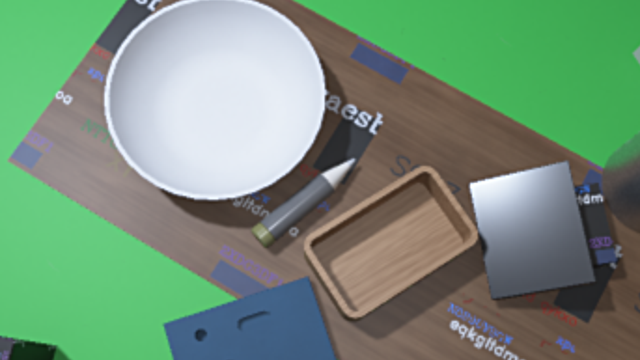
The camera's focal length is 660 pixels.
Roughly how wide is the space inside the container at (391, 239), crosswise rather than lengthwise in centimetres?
5.9 cm.
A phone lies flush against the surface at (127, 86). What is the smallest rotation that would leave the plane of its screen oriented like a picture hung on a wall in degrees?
39°.
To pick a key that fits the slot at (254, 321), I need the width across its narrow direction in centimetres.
1.0 cm.
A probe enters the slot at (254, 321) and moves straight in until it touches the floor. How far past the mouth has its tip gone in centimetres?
0.4 cm.
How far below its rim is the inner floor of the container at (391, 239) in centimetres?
2.7 cm.
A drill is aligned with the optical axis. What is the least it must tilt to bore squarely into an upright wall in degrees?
72°.
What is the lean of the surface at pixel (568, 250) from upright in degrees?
65°.
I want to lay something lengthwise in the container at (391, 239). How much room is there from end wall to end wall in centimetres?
10.3 cm.
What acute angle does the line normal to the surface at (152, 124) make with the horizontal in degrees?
56°.
